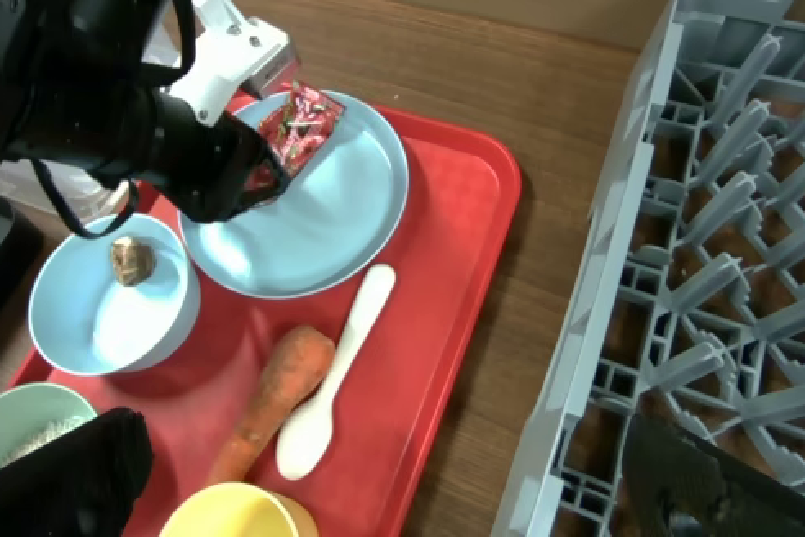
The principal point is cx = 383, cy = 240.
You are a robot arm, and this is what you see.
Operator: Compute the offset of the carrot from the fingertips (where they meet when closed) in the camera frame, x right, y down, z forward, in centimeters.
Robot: (-5.1, 3.9, 24.4)
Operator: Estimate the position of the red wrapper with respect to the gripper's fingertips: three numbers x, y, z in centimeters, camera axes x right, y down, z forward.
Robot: (-6.3, -12.1, 30.4)
